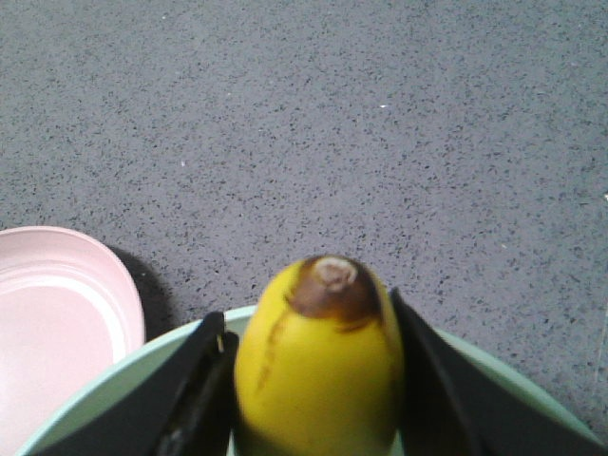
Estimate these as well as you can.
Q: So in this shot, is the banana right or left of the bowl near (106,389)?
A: right
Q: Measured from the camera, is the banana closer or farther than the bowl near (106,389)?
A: closer
